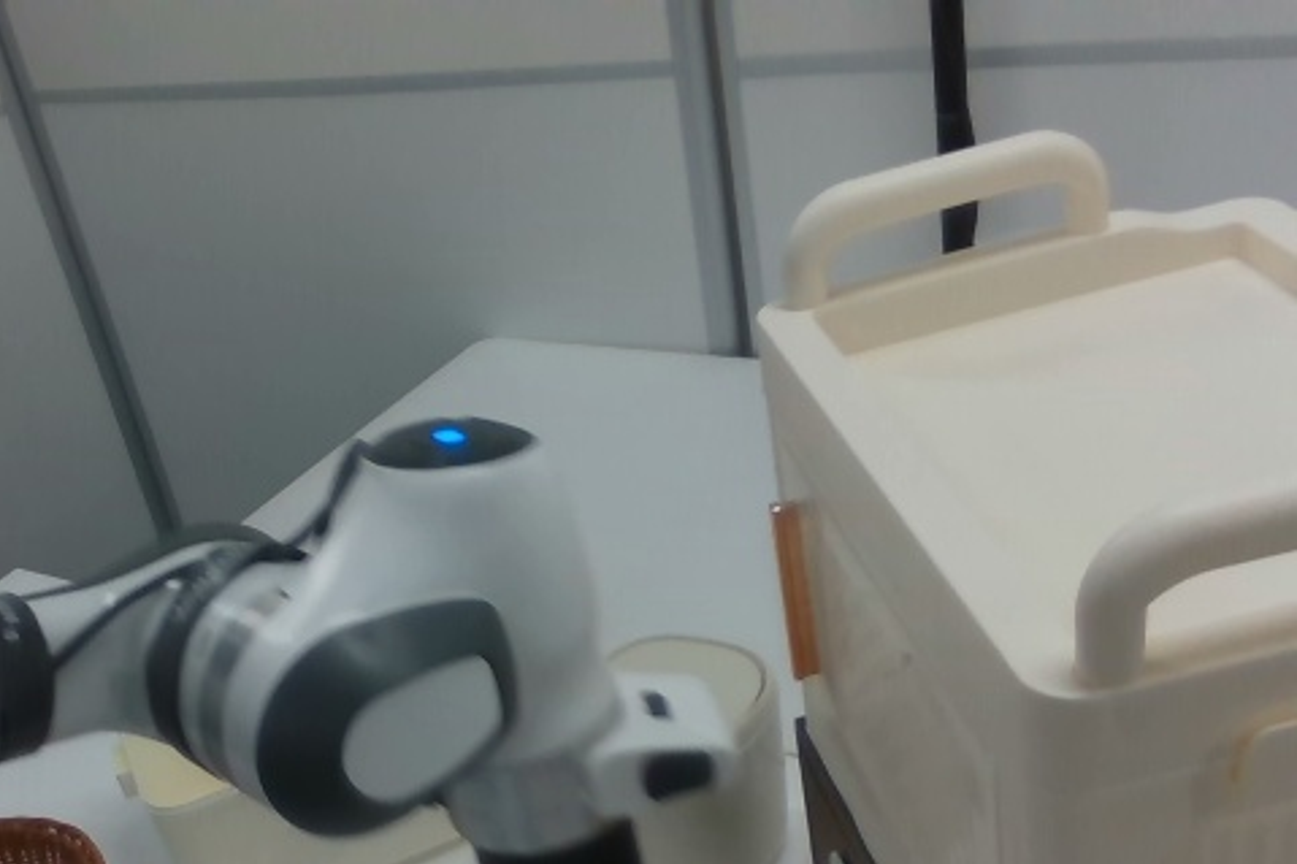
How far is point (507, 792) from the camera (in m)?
0.681
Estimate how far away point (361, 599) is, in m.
0.611
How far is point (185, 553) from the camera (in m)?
0.689
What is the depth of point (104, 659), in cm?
67.4
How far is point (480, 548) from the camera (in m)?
0.626
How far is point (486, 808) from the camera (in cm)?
69.1
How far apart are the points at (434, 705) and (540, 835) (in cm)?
10.8
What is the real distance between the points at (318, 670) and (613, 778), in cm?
15.5
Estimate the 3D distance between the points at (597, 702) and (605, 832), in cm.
6.9
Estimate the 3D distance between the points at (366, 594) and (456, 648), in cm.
3.9
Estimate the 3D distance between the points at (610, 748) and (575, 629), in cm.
5.7
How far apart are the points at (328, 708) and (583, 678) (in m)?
0.128
